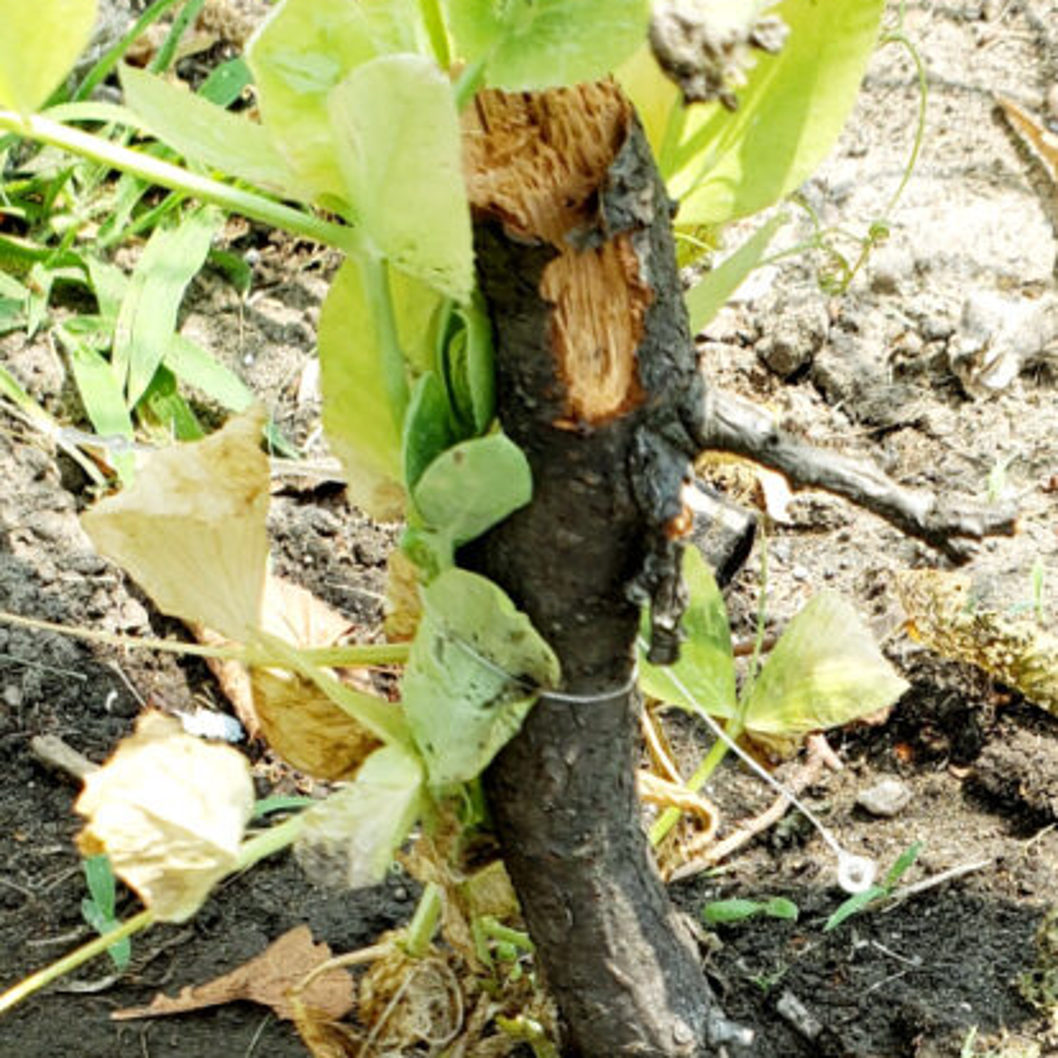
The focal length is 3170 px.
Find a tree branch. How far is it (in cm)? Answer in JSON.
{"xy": [849, 476], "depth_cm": 31.6}
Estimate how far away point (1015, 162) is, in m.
0.557
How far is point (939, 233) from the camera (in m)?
0.544
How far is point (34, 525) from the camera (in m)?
0.476
